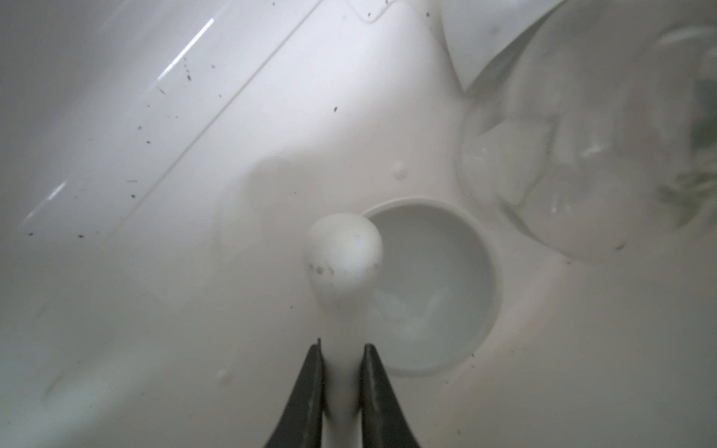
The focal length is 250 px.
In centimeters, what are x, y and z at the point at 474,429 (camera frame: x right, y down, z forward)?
(7.0, 10.7, 13.5)

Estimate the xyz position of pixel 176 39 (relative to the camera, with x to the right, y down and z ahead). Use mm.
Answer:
(-60, -60, 90)

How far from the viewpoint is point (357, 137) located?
103mm

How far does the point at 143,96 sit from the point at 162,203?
0.119 ft

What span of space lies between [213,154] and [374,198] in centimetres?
6.5

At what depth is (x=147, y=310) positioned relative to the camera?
9.9cm

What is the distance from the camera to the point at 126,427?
102 mm

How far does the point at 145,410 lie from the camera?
0.103m

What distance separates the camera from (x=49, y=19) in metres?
0.074

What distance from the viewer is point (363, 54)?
0.101 metres

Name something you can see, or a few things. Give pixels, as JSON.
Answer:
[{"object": "small glass flask", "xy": [582, 155]}, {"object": "white pestle", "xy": [344, 279]}, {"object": "small white dish", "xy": [430, 286]}]

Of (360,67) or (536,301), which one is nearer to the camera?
(360,67)

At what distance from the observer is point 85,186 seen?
0.090 metres

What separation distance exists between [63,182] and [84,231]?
0.057 ft

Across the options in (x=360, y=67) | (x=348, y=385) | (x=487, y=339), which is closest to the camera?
(x=348, y=385)

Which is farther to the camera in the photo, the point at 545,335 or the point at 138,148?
the point at 545,335

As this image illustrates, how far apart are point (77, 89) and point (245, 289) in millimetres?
87

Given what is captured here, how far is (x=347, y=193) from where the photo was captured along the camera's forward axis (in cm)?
10.4
